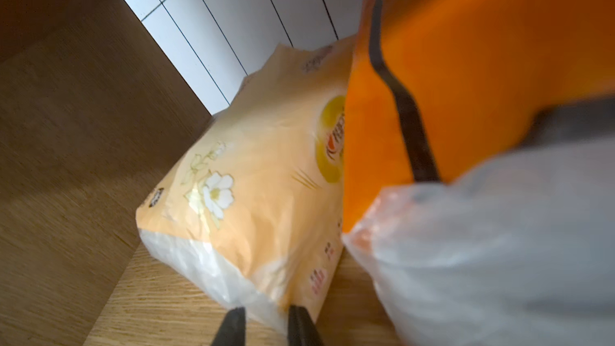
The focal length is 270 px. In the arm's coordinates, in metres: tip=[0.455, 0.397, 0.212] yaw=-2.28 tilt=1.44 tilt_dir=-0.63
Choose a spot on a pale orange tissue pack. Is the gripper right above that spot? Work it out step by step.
Pale orange tissue pack: pixel (240, 218)
Where the gripper would land: (270, 322)
Gap right in the image ≈ 0.001 m
Gap up in the image ≈ 0.026 m
Image right, in the arm's axes = (cos(yaw), sin(yaw)) = (cos(-2.28), sin(-2.28)) = (-0.651, -0.759)
Image up, in the arm's axes = (-sin(yaw), cos(yaw)) = (0.759, -0.651)
Move = gap right × image right + gap up × image up = 0.001 × (-0.651, -0.759) + 0.026 × (0.759, -0.651) = (0.019, -0.018) m
New position = tip + move = (0.455, 0.397) + (0.019, -0.018) = (0.474, 0.379) m
Length of the move = √(0.019² + (-0.018)²) = 0.026 m
Lined up (within 0.02 m)? 0.026 ≥ 0.02, so no
